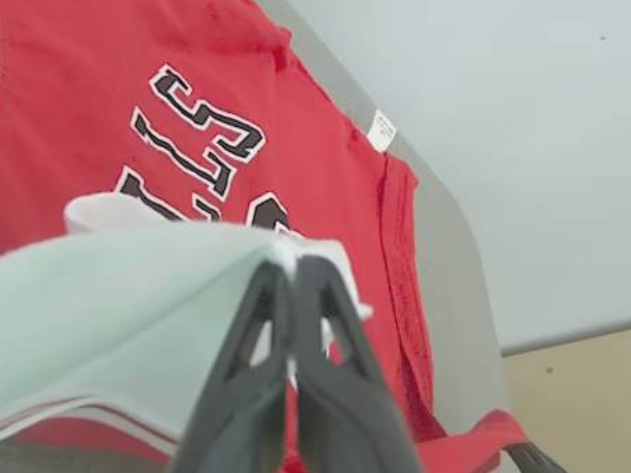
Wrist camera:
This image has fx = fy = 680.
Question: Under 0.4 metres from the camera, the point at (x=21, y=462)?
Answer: Yes.

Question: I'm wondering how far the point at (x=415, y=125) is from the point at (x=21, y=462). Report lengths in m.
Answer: 0.74 metres.

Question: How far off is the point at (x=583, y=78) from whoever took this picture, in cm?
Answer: 84 centimetres.

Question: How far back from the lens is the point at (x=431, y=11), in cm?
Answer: 74 centimetres.

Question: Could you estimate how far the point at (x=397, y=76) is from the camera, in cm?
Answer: 81 centimetres.

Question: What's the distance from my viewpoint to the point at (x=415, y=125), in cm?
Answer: 88 centimetres.

